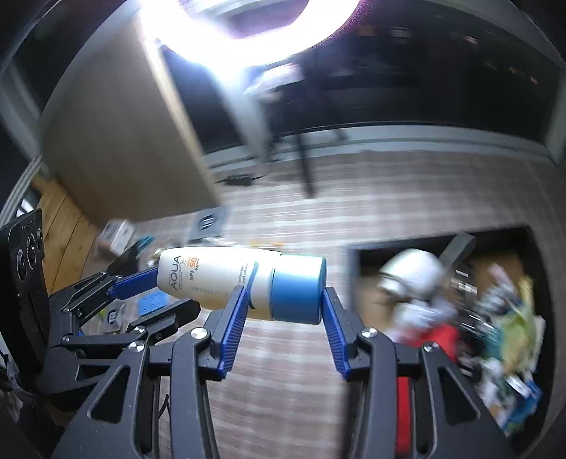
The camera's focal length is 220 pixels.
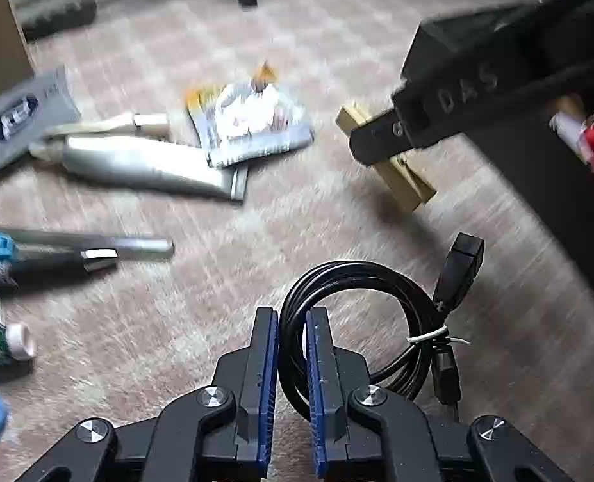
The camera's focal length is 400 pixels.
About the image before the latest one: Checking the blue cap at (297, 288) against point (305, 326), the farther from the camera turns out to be point (305, 326).
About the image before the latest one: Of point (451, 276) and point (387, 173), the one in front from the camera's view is point (451, 276).
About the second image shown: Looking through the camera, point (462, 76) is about 7.5 centimeters away.
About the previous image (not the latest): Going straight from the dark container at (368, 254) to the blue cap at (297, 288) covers 15.4 centimeters.
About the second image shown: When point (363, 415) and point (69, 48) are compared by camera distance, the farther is point (69, 48).
